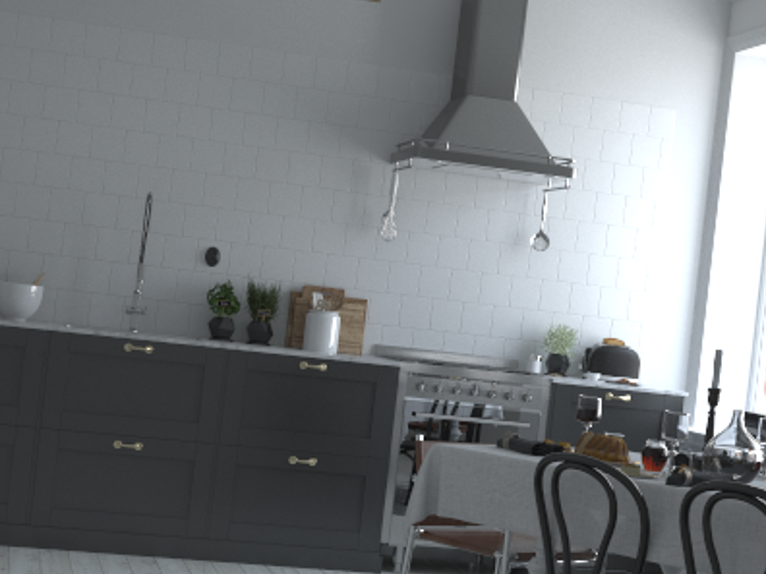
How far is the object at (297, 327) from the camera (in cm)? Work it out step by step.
Endpoints: (288, 315), (365, 326)
True span: about 40.0 cm
Span in the image = sqrt((365 - 288)^2 + (326 - 315)^2) = 78 px
Focal length: about 1720 px
Distance from the camera = focal length * true span / span in the image = 1720 * 40.0 / 78 = 882.1 cm
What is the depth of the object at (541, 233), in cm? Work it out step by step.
Endpoints: (544, 188), (544, 251)
True span: about 33.3 cm
Span in the image = 251 - 188 = 63 px
Distance from the camera = focal length * true span / span in the image = 1720 * 33.3 / 63 = 909.1 cm
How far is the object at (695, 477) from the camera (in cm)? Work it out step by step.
Endpoints: (666, 477), (733, 477)
True span: about 20.8 cm
Span in the image = 733 - 666 = 67 px
Distance from the camera = focal length * true span / span in the image = 1720 * 20.8 / 67 = 534.0 cm
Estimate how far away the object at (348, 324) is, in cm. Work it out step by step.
Endpoints: (287, 315), (366, 324)
True span: about 40.8 cm
Span in the image = sqrt((366 - 287)^2 + (324 - 315)^2) = 80 px
Distance from the camera = focal length * true span / span in the image = 1720 * 40.8 / 80 = 877.2 cm
